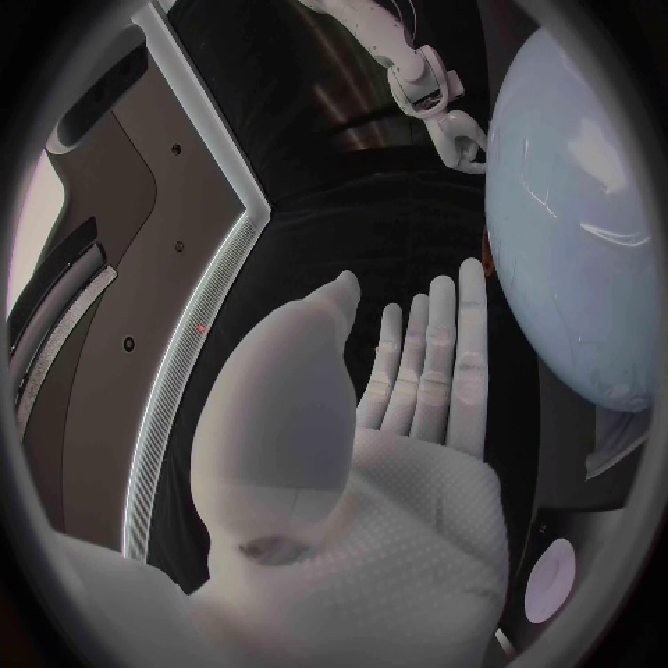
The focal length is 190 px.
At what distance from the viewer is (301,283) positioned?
1.018m

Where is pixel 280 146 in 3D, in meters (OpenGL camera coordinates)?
(-0.405, 1.094, -1.080)

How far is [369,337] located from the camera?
737 mm

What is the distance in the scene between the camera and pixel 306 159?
1.143 meters

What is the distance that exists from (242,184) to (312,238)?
73.9cm

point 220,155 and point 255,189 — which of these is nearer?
point 220,155

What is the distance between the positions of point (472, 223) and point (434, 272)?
355 mm

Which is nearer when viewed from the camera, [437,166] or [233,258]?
[437,166]

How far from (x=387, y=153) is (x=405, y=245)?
0.636 meters

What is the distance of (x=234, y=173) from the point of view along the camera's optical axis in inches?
43.75

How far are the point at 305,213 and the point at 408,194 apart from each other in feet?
2.474

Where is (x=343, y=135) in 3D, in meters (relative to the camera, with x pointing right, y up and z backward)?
(0.045, 1.048, -0.980)

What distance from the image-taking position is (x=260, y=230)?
1471 millimetres

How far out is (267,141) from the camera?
1.049 meters

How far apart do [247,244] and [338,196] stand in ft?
2.592

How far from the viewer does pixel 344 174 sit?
1191 mm

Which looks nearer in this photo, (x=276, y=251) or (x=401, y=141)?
(x=401, y=141)

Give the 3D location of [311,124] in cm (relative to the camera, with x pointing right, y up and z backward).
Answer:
(-16.6, 110.9, -94.4)

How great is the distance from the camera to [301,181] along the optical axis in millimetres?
1289

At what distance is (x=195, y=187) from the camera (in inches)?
36.11

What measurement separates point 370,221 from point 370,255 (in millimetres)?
224
